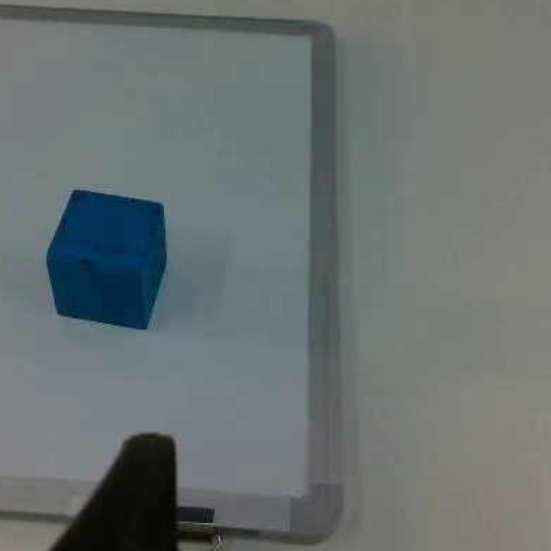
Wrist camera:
- If the robot kept only the left half of the image, would the blue cube at pixel [107, 257] still be visible?
= yes
- To group a napkin with the blue cube at pixel [107, 257], which side of the photo, right or left, should it be placed on?
= left
